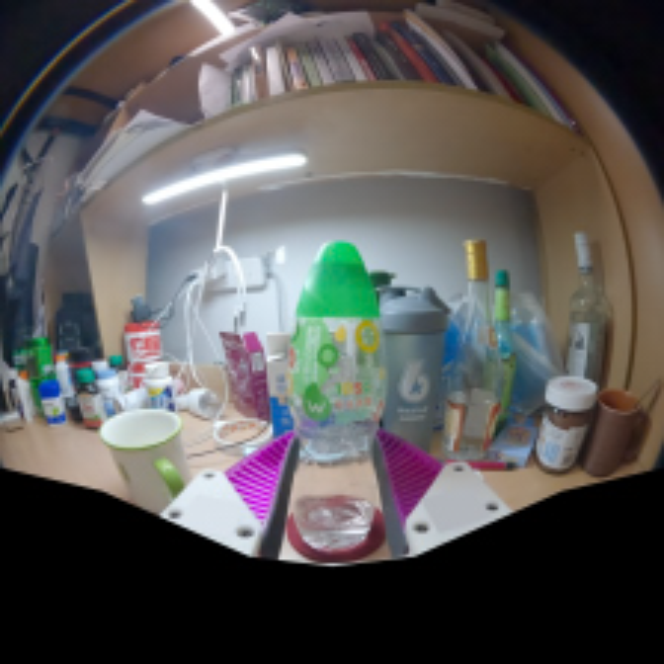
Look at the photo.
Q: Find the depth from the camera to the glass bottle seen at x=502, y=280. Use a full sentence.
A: The distance between the lens and the glass bottle seen at x=502, y=280 is 30.3 cm.
